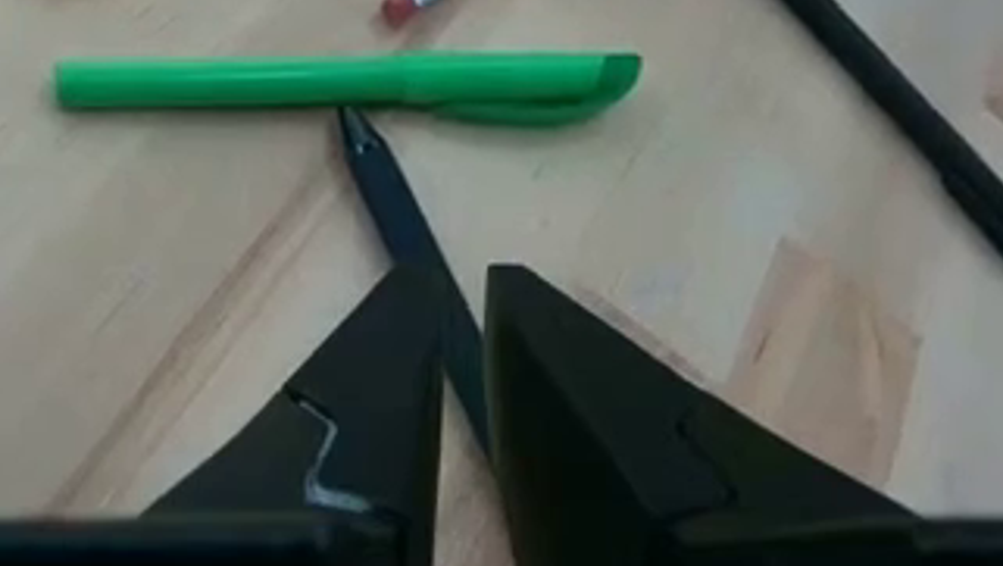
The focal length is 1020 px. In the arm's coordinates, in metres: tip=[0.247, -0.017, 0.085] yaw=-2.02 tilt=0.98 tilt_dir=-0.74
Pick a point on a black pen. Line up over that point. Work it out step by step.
Black pen: pixel (379, 182)
Where the gripper would land: (233, 495)
Offset right in the picture ≈ 0.024 m
Offset up in the picture ≈ 0.063 m
Picture right, in the arm's axes = (cos(yaw), sin(yaw)) = (cos(-2.02), sin(-2.02)) = (-0.434, -0.901)
Picture up, in the arm's axes = (-sin(yaw), cos(yaw)) = (0.901, -0.434)
Move = offset right × picture right + offset up × picture up = 0.024 × (-0.434, -0.901) + 0.063 × (0.901, -0.434) = (0.046, -0.049) m
Target = tip + move = (0.247, -0.017) + (0.046, -0.049) = (0.293, -0.066) m
Distance to move = √(0.046² + (-0.049)²) = 0.067 m
Already lined up (within 0.02 m)? 0.067 ≥ 0.02, so no
